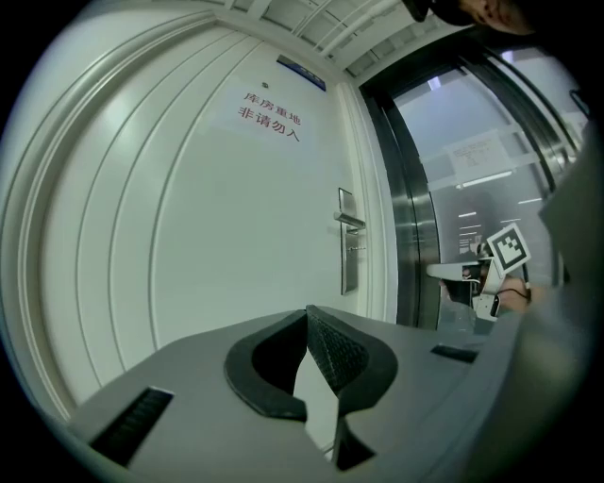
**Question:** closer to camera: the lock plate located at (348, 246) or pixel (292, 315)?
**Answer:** It's pixel (292, 315).

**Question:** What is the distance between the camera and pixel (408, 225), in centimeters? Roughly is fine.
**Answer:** Pixel (408, 225) sits about 66 cm away.

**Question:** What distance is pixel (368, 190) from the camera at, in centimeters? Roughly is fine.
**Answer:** Estimated at 50 cm.

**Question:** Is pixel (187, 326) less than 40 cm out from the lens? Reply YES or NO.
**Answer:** YES

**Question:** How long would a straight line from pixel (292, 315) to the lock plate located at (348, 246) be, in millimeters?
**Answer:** They're about 362 mm apart.

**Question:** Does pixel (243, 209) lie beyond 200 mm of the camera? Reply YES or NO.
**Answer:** YES

